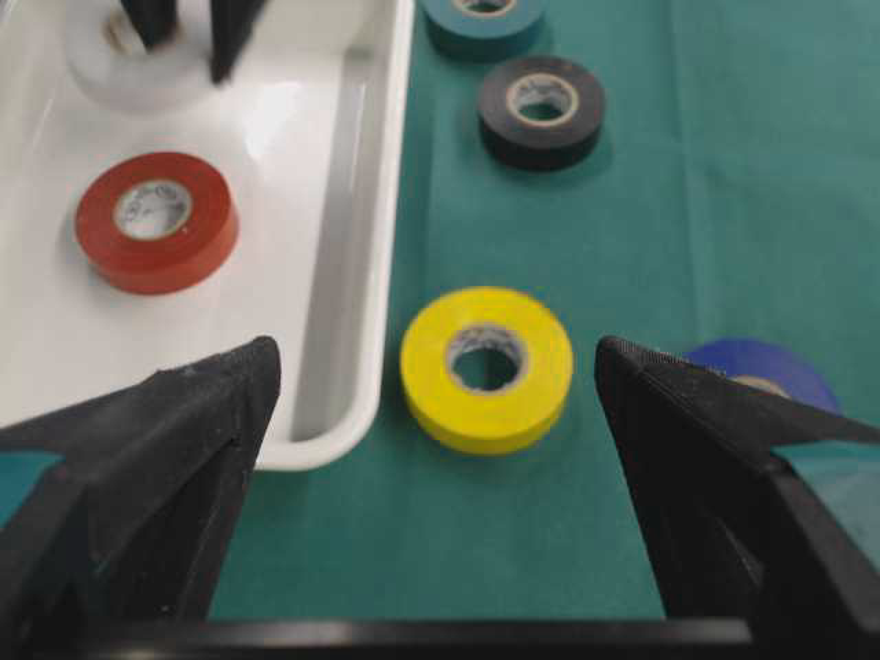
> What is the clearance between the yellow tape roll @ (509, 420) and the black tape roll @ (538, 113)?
87 mm.
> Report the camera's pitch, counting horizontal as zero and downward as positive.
59°.
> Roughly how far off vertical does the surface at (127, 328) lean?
90°.
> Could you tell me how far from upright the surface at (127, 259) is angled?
81°.
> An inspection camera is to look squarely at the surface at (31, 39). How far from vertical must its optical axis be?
72°.
